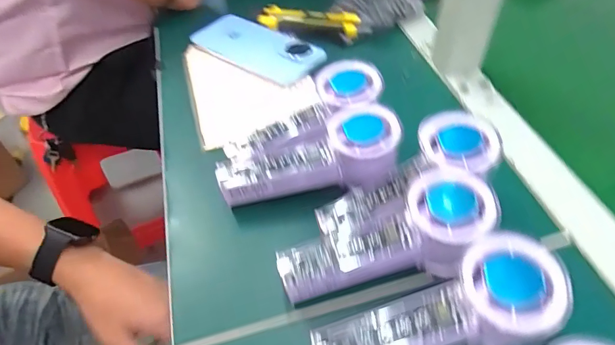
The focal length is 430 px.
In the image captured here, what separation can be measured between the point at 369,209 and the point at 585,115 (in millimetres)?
504

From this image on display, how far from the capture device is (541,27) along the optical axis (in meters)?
0.579

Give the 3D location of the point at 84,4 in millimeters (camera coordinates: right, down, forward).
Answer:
(-322, -244, 615)

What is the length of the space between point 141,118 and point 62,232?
1.446ft

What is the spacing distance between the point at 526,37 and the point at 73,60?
696 millimetres

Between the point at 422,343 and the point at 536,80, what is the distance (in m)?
0.503

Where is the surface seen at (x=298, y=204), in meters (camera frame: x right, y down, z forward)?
(-0.007, 0.027, 0.363)

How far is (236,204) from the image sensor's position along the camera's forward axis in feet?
1.168

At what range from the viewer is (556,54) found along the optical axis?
1.947 feet

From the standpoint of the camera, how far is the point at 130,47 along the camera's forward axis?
72.3 centimetres

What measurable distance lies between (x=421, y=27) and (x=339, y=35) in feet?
0.385

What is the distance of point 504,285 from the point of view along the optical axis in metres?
0.243

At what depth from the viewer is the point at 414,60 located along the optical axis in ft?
1.502

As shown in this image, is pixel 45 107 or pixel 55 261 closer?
pixel 55 261

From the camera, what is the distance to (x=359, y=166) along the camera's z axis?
1.068ft

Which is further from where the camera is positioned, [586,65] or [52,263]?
[586,65]

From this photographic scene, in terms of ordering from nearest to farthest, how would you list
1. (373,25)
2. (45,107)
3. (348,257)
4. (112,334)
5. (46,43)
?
(348,257) < (112,334) < (373,25) < (46,43) < (45,107)

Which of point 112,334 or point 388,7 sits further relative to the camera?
point 388,7

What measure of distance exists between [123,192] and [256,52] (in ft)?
3.301

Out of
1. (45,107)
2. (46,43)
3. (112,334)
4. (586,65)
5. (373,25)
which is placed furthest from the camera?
(45,107)

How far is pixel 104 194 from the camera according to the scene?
1.331 meters

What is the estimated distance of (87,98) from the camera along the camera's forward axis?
0.754 metres

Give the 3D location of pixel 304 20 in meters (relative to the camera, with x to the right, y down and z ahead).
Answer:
(-0.003, -0.190, 0.527)
